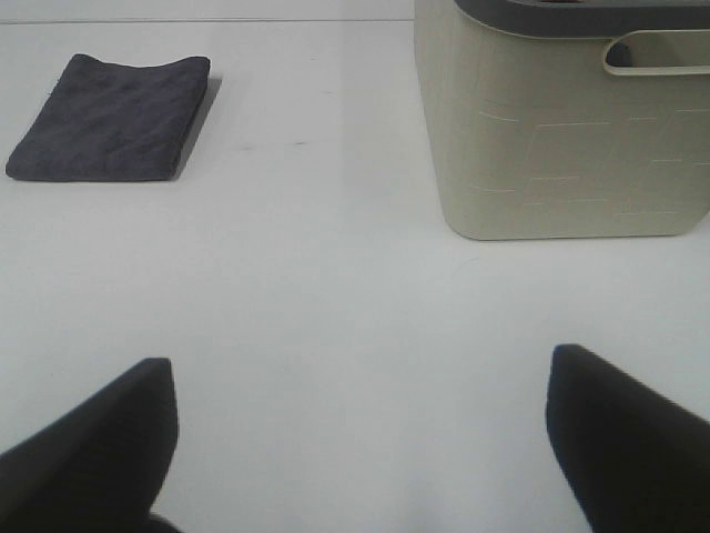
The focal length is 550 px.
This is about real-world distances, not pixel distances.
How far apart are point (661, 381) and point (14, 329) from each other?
0.46 m

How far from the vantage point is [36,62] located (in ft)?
2.08

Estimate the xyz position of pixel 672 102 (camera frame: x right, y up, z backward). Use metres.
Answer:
(0.197, 0.090, -0.348)

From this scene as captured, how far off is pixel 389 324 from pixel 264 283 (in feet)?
0.34

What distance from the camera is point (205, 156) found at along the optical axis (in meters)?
0.53

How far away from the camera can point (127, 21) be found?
691 millimetres

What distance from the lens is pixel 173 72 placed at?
0.58 m

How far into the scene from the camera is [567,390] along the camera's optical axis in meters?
0.11

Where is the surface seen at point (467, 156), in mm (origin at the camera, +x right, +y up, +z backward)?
(81, 66, -399)

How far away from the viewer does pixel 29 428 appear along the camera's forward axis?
14.40 inches

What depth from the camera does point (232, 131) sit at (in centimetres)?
55.7

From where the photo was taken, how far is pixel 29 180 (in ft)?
1.67

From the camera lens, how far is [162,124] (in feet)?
1.74

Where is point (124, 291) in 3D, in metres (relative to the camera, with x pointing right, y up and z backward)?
(-0.179, -0.034, -0.434)

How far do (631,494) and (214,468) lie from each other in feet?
1.01

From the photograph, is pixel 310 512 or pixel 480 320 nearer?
pixel 310 512

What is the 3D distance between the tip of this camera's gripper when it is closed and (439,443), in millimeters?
261

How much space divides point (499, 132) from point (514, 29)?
2.95 inches

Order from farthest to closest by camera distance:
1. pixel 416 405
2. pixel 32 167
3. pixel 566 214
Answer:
pixel 32 167 > pixel 566 214 > pixel 416 405

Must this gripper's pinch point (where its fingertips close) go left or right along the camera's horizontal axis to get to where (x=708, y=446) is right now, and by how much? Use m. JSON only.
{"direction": "right", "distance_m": 0.050}

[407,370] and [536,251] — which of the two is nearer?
[407,370]

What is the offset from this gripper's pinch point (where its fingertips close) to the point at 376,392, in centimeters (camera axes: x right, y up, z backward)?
(1.4, -6.8, -26.0)

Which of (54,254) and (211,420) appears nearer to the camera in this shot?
(211,420)

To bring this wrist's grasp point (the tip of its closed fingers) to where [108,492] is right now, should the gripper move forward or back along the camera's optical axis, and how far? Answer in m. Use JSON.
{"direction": "back", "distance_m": 0.031}

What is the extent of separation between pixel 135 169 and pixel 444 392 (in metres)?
0.33

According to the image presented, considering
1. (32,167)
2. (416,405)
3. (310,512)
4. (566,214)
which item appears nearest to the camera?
(310,512)

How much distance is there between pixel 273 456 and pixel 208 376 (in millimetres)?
75
